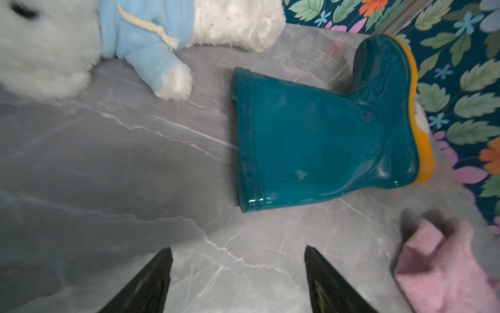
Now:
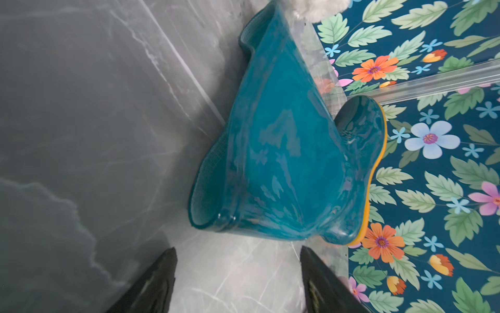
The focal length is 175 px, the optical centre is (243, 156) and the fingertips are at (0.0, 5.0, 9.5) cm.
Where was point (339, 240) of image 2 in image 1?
[396, 182]
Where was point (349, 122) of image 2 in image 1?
[362, 72]
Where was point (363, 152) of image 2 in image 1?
[386, 94]
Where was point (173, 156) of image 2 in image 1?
[221, 183]
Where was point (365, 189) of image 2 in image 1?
[405, 122]
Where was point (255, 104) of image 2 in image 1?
[250, 131]
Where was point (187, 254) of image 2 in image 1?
[250, 230]
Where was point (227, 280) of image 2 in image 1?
[286, 240]
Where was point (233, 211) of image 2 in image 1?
[257, 197]
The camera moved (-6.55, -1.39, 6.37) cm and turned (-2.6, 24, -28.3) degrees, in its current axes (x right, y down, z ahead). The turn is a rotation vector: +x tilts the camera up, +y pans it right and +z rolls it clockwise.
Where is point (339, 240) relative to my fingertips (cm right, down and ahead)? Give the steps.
Match in image 1: (396, 182)
Lens distortion: small
Corrected for the turn = (396, 182) rotated by (2.6, -24, 28.3) degrees = (278, 209)
Shift in x = 278 - 339 = -61 px
Pixels from centre = 278 - 243 = 35 px
Depth = (focal length * move right - pixels from centre * move ahead) / shift = (175 * (-6.55) - 35 * 6.37) / (-61) = (-1146.25 - 222.95) / (-61) = -1369.2 / (-61) = 22.4 cm
Right of the camera ≈ 12.2 cm
Down from the camera ≈ 10.2 cm
From the fingertips = (right, down, depth) - fingertips = (12.2, 10.2, 22.4) - (0.0, 5.0, 9.5) = (12.2, 5.2, 12.9) cm
Would the fingertips close on that exact spot? no
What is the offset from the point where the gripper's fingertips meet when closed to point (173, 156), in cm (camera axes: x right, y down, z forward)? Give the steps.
Match in image 1: (221, 183)
Lens distortion: small
Corrected for the turn = (221, 183) rotated by (2.6, -24, 28.3) degrees = (130, 143)
Shift in x = 130 - 173 = -43 px
Pixels from centre = 130 - 243 = -113 px
Depth = (focal length * move right - pixels from centre * move ahead) / shift = (175 * (-6.55) - (-113) * 6.37) / (-43) = (-1146.25 - (-719.81)) / (-43) = -426.44 / (-43) = 9.9 cm
Right of the camera = (x - centre x) * depth / focal length = (173 - 243) * 9.9 / 175 = -4.0 cm
Down from the camera = (y - centre y) * depth / focal length = (156 - 156) * 9.9 / 175 = 0.0 cm
From the fingertips = (right, down, depth) - fingertips = (-4.0, 0.0, 9.9) - (0.0, 5.0, 9.5) = (-4.0, -5.0, 0.4) cm
Would the fingertips close on that exact spot? no
